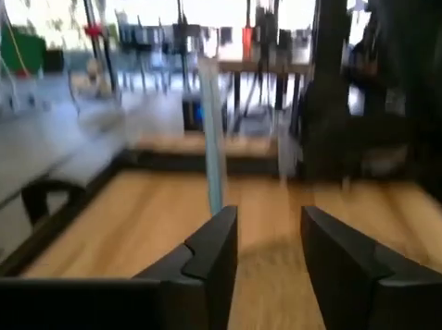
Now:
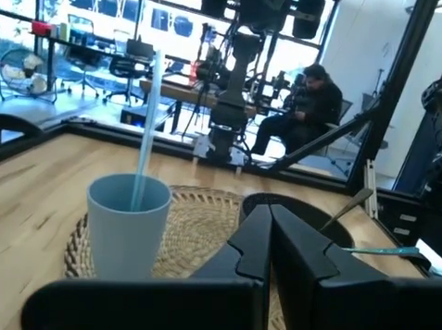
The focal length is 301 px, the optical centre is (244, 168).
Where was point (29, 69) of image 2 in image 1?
[92, 73]
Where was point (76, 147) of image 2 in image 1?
[133, 195]
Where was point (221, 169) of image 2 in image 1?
[322, 183]
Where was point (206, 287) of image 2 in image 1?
on the gripper
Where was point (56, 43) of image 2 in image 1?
[109, 43]
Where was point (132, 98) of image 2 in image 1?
[189, 79]
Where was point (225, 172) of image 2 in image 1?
[328, 187]
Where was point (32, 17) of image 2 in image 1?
[85, 21]
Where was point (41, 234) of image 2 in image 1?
out of view
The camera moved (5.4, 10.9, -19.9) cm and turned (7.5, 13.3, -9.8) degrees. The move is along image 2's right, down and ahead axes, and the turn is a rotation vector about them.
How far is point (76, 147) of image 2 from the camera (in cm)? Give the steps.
In image 1: (133, 195)
Lens distortion: small
With the camera's turn undone = (133, 195) rotated by (-7.5, -13.3, 9.8) degrees = (34, 213)
Parallax in y = 213 - 147 = 66 px
Pixels from centre = 213 - 168 = 45 px
Depth = (focal length * move down - pixels from centre * move ahead) / parallax = (301 * 10.9 - 45 * (-19.9)) / 66 = (3280.9 - (-895.5)) / 66 = 4176.4 / 66 = 63.3 cm
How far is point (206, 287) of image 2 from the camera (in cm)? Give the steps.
In image 1: it moves with the camera, so can't triangulate
Depth by eye: about 3.5 cm
